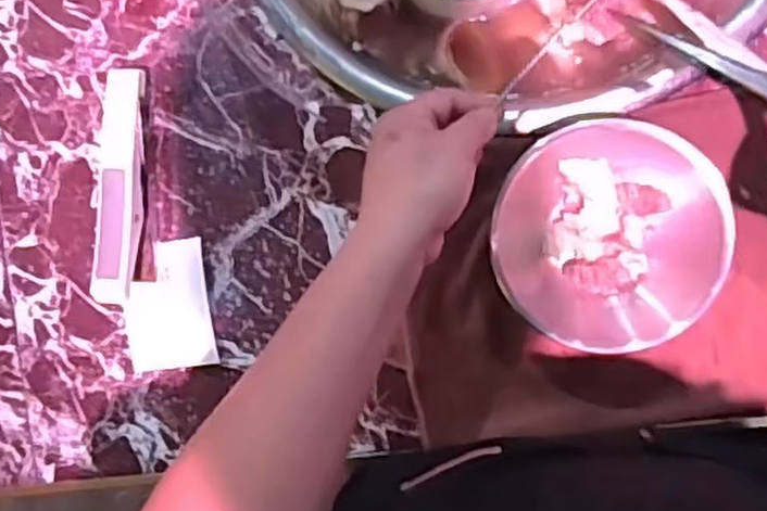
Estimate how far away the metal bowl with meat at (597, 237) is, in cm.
54.5
